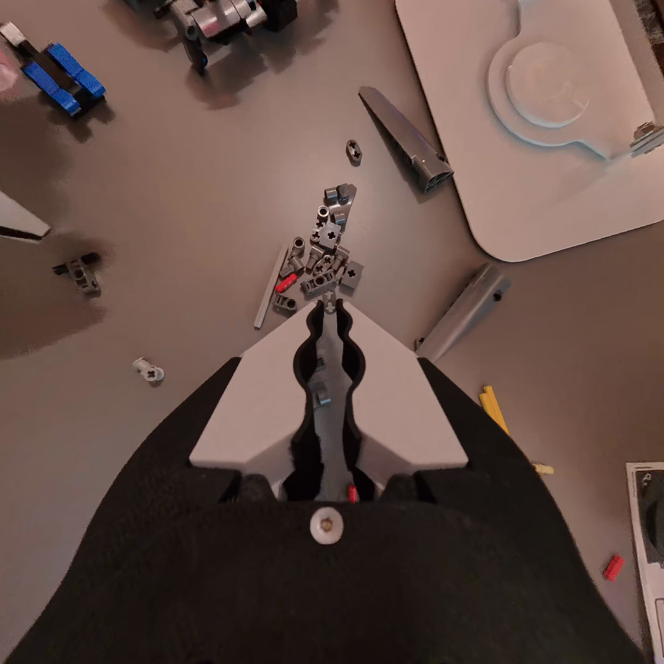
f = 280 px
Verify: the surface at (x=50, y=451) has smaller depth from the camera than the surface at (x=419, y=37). Yep.
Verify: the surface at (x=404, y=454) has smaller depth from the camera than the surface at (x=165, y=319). Yep.
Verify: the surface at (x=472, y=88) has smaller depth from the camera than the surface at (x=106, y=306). Nope.
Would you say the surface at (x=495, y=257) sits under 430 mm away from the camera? Yep.
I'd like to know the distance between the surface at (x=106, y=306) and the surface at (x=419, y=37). Around 280 mm.
